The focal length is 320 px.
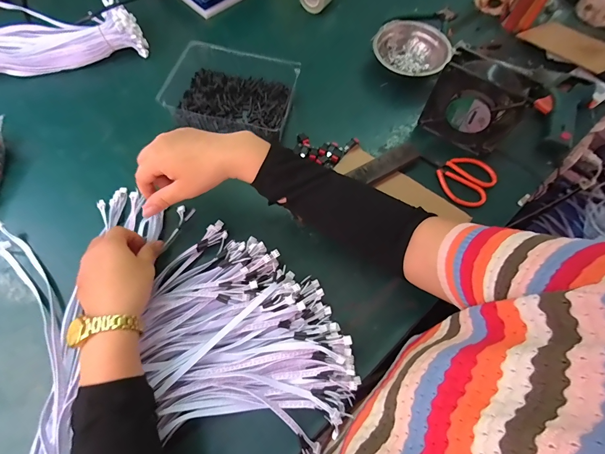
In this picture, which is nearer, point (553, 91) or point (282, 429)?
point (282, 429)

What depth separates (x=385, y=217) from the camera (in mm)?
373

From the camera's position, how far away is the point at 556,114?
514mm

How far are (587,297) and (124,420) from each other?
36.0 cm

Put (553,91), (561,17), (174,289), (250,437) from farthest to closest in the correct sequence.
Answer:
(561,17) > (553,91) > (174,289) > (250,437)

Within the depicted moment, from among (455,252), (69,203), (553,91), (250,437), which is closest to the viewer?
(455,252)

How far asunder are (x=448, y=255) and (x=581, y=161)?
48.3 centimetres

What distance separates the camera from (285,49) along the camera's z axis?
61.7 cm

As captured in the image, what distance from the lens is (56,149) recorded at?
19.50 inches

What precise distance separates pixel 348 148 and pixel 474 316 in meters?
0.30

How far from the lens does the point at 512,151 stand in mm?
498

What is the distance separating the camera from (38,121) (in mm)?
517

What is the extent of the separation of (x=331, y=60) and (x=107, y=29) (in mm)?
377

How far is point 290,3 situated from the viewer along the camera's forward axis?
68.6 cm

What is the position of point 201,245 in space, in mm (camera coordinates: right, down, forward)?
(-129, 24, 412)

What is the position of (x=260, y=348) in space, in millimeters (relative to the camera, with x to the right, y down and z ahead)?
(-47, 135, 360)

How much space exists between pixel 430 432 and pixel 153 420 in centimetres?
24.4

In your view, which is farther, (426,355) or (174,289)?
(174,289)

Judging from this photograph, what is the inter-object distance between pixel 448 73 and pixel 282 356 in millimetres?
416

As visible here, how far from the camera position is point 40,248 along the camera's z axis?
419mm

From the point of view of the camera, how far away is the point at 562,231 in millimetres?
809

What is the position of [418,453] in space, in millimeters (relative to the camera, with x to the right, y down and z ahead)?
(83, 161, 231)

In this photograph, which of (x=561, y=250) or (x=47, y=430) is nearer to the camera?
(x=561, y=250)
